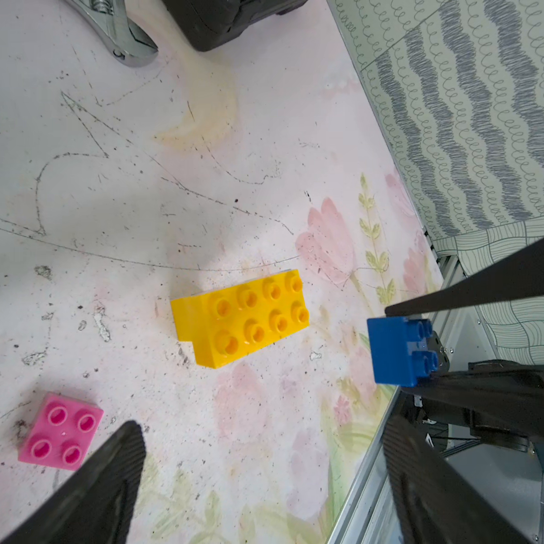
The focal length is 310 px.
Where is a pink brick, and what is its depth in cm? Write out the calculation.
Position in the image: (54, 446)
Edges: (33, 422), (88, 446)
Span in the image = sqrt((88 - 33)^2 + (446 - 422)^2) = 60 px
True span: about 3.3 cm
Distance = focal length * true span / span in the image = 310 * 3.3 / 60 = 17.1 cm
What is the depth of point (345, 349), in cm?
37.0
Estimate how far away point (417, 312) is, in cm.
15.4
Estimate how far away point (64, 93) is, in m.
0.223
